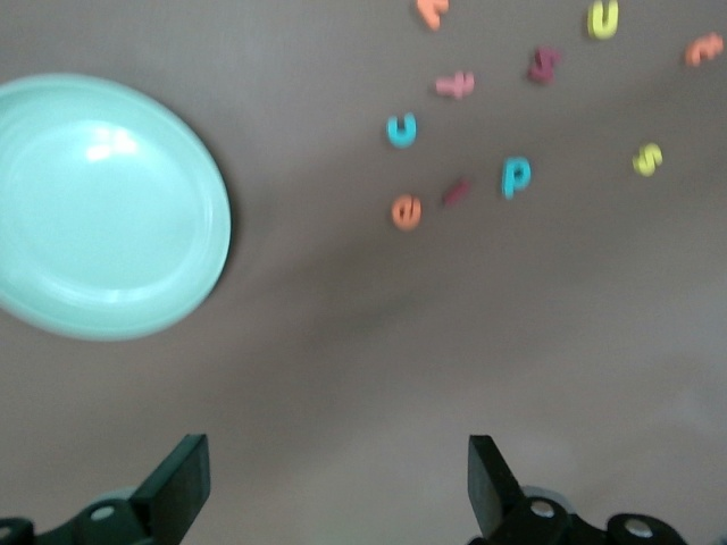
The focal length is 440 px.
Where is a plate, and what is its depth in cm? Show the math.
Pixel: (115, 204)
Endpoints: (115, 83), (115, 338)
Size in the image = 338 - 83 = 255 px
Actual size: about 20.1 cm
Depth = focal length * actual size / size in the image = 440 * 20.1 / 255 = 34.7 cm
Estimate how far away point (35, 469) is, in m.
0.42
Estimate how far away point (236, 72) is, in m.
0.34
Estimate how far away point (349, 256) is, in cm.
40.7
